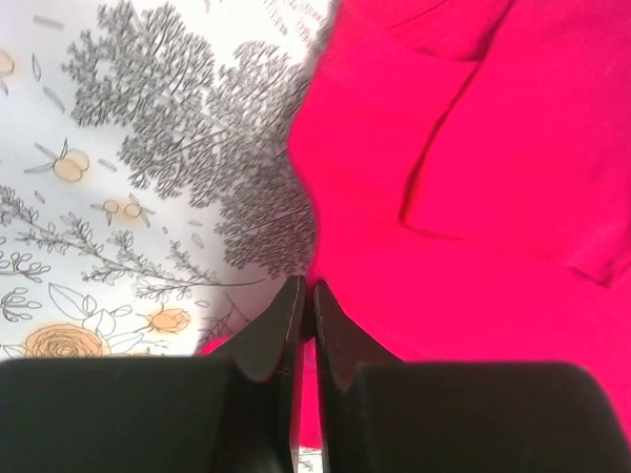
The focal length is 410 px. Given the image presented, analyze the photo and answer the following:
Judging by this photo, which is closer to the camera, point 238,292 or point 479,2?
point 479,2

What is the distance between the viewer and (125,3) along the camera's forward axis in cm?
14.7

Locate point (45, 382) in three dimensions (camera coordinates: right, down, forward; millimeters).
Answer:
(-21, 11, 32)

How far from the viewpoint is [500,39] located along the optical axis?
0.178 m

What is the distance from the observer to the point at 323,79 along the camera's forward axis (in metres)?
0.170

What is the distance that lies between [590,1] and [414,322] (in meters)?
0.178

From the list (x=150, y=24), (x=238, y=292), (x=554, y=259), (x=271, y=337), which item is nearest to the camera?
(x=271, y=337)

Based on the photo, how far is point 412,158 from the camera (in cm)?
19.9

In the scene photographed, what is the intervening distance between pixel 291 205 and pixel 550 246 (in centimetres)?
15.7

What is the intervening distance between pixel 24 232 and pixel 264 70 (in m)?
0.127

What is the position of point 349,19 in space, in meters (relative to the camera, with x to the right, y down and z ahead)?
(0.013, -0.086, 0.162)

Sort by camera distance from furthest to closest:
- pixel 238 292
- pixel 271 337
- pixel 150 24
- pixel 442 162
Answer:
pixel 238 292 → pixel 442 162 → pixel 150 24 → pixel 271 337

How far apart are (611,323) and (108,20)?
1.130ft

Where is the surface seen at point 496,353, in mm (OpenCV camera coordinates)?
(121, 78, 275)

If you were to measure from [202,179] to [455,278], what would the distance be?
0.498ft

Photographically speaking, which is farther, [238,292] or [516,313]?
[516,313]

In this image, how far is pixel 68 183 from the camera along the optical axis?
0.173 metres

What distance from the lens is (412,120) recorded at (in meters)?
0.191

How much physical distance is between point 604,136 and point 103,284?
267 millimetres

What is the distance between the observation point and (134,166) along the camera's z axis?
17.6 centimetres

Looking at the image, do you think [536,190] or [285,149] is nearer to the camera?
[285,149]

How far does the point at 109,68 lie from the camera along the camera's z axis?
156 mm

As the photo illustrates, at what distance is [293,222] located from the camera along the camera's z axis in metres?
0.208
